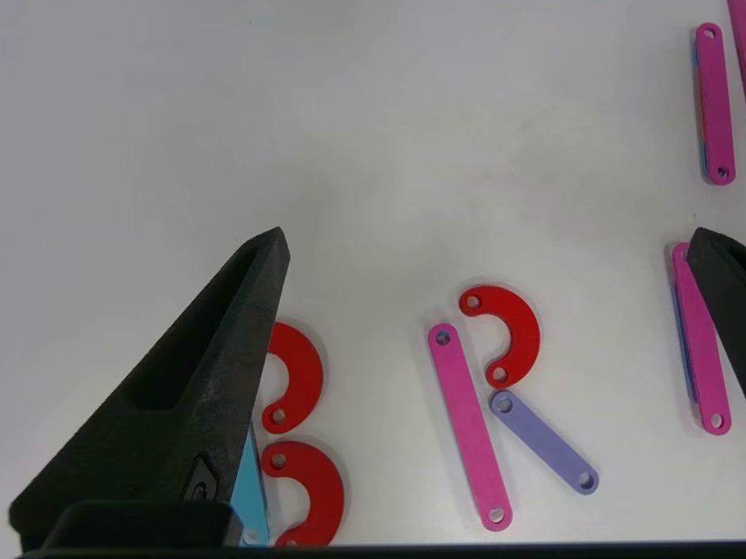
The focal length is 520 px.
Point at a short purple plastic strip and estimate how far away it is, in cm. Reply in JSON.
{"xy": [508, 408], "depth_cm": 33.6}
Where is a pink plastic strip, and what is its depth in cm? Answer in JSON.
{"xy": [444, 341], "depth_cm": 33.8}
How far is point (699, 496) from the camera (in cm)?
33.9
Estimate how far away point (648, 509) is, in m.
0.34
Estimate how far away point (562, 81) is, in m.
0.39
